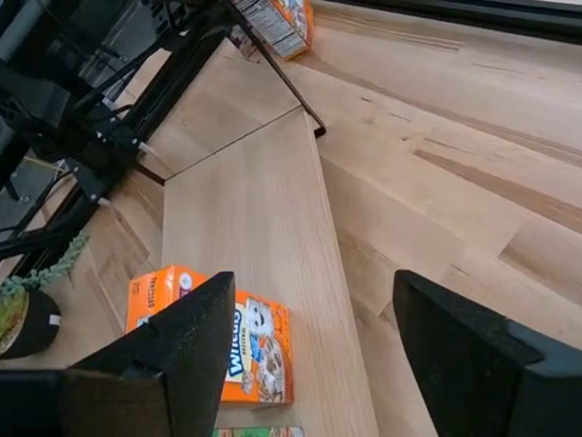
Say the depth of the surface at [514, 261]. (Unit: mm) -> 289 mm
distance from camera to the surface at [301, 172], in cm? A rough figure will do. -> 37 cm
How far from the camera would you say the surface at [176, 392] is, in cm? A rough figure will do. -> 6 cm
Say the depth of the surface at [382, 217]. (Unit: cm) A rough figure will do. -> 36 cm
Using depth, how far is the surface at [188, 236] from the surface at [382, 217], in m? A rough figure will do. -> 0.20 m
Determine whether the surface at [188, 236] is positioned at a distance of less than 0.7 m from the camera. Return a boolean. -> true
